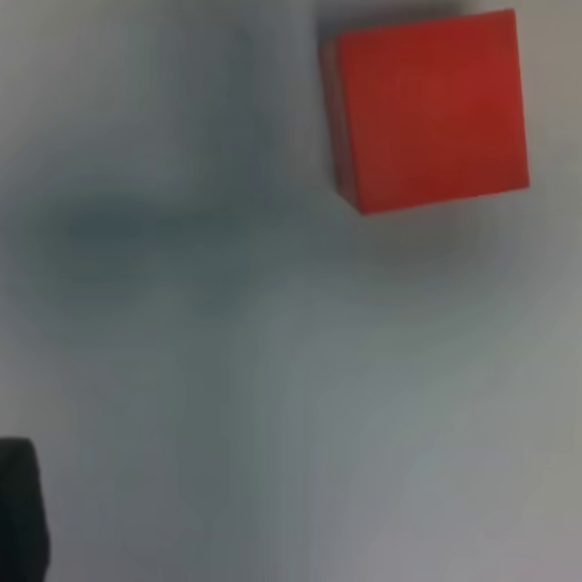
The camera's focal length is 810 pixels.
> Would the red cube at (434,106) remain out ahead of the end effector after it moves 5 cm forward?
Yes
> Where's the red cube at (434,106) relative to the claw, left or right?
Right
